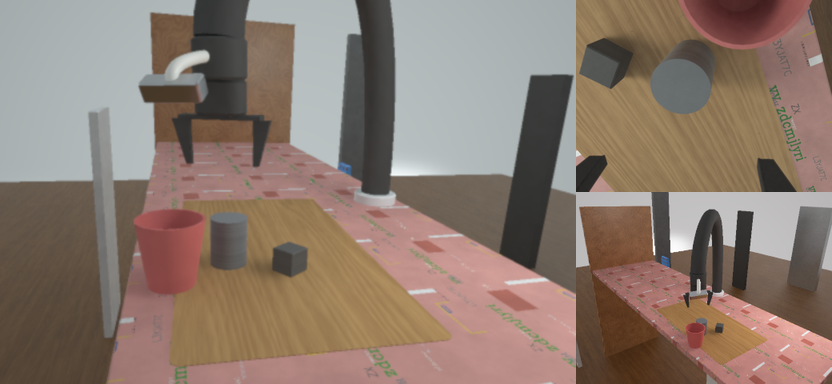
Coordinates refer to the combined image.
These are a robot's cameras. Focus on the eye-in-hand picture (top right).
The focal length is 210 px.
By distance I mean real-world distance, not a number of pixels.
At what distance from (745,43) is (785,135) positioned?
17.2cm

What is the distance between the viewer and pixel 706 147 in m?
0.284

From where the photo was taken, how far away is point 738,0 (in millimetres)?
193

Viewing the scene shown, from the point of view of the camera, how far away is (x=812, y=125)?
0.831ft

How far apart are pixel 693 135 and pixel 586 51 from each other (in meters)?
0.153

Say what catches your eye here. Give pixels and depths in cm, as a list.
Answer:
- cylinder [684, 77]: 16.8 cm
- block [605, 62]: 20.5 cm

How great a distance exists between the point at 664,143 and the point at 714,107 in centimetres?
9.0

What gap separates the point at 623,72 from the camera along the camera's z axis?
0.759ft

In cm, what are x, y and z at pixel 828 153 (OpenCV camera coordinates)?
(16.5, 7.6, 27.0)

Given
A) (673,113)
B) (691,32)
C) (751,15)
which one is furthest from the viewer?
(673,113)

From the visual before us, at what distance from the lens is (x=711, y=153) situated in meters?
0.288

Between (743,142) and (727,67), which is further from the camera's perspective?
(743,142)

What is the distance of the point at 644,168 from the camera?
315 mm

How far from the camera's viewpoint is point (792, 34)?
20.7 centimetres

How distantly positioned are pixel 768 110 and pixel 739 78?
55 millimetres

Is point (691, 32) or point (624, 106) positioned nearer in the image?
point (691, 32)

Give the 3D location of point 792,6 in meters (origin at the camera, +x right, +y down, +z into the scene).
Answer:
(0.057, -0.057, 0.132)

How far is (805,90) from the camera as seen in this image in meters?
0.233
